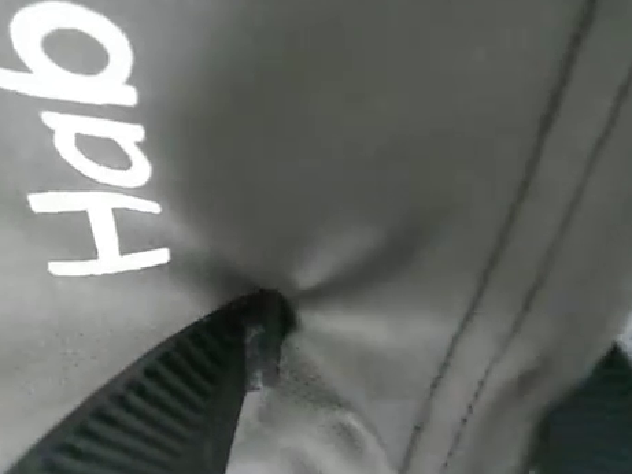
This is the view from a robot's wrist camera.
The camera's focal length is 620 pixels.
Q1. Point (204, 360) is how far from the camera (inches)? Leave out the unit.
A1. 4.2

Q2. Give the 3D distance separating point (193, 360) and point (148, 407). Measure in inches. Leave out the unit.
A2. 0.5

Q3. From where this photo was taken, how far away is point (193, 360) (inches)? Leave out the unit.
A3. 4.1

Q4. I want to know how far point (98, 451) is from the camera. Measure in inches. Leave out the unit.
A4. 3.4

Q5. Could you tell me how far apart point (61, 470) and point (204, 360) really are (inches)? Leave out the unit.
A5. 1.1

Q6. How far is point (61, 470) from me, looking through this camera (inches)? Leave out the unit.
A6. 3.2

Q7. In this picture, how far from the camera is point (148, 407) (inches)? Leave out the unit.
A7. 3.7

